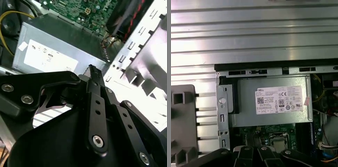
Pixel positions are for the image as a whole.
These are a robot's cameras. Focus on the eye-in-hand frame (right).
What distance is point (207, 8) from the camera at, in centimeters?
about 37.9 centimeters
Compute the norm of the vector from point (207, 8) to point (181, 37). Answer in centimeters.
about 11.1 centimeters
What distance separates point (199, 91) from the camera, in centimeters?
about 36.8 centimeters
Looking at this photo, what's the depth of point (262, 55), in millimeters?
about 390 millimeters
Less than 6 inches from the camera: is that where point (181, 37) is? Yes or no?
no
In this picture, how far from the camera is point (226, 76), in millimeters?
about 212 millimeters
